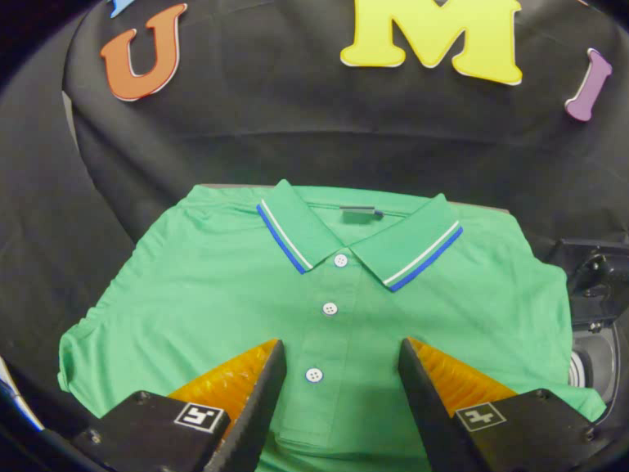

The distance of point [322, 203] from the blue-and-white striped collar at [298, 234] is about 6.0 cm.
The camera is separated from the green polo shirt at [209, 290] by 20.8 cm.
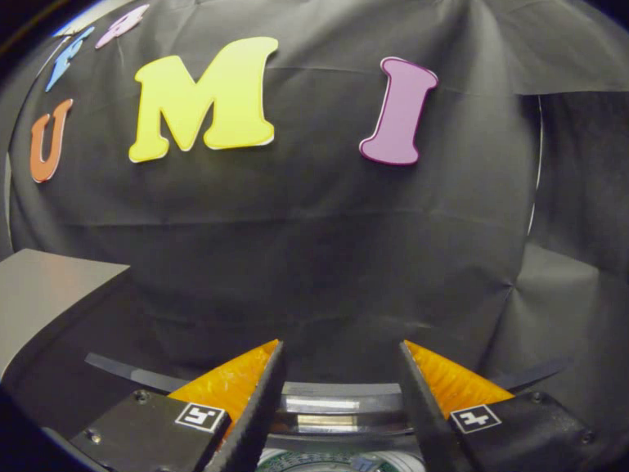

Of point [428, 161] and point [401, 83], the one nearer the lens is point [401, 83].
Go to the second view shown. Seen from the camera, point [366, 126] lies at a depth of 53.0 cm.
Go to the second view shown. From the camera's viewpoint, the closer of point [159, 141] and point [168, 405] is point [168, 405].
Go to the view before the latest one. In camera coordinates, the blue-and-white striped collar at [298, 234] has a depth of 24.1 cm.
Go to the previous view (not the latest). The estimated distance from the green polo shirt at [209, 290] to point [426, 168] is 58.5 cm.
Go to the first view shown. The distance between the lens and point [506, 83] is 35.0 cm.
